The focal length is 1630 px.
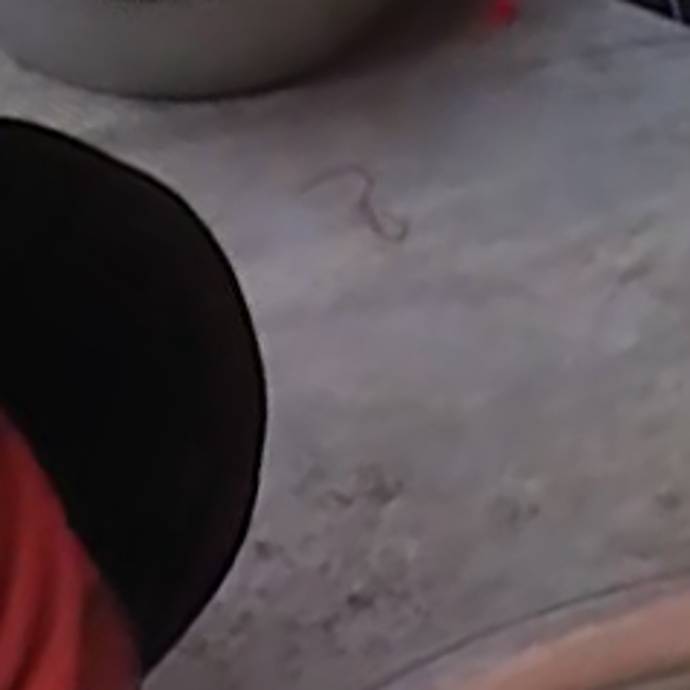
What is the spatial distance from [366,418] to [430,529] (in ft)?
0.215

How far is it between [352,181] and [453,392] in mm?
142

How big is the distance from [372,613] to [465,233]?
231 millimetres

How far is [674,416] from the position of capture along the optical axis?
80.1 cm

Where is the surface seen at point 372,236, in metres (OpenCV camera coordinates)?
(0.015, -0.058, 0.874)

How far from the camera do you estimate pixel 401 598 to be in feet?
2.446

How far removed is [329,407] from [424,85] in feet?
0.751

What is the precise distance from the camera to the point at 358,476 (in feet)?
2.553

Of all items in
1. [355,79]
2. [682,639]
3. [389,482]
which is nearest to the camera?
[682,639]

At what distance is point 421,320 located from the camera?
0.839 metres

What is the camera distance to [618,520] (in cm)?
77.0

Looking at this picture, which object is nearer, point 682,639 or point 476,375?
point 682,639

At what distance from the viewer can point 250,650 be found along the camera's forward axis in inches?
28.55

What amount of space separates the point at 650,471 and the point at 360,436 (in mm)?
139

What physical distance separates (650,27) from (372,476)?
0.358m

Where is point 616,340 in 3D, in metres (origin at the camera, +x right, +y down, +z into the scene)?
(0.135, -0.002, 0.815)

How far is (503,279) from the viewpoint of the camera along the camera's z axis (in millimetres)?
854

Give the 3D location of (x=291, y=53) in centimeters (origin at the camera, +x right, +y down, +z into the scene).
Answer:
(-2.9, -15.9, 89.2)

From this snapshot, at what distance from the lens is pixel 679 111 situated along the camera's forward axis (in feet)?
3.077

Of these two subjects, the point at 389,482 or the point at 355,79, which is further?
the point at 355,79

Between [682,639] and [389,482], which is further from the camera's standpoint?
[389,482]

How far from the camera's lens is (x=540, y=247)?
87.1 centimetres

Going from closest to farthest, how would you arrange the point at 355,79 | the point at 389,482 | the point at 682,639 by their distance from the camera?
the point at 682,639 → the point at 389,482 → the point at 355,79
